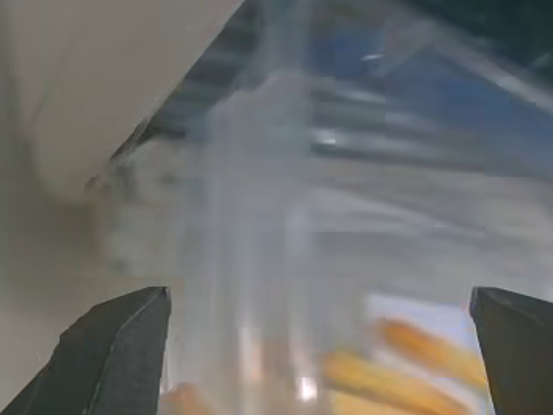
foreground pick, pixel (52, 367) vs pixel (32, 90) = pixel (52, 367)
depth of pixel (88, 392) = 2.5 inches
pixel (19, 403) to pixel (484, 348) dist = 2.7 inches
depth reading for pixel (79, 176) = 6.3 inches
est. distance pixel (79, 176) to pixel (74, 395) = 4.0 inches
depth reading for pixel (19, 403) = 2.6 inches
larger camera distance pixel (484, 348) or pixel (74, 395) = pixel (484, 348)
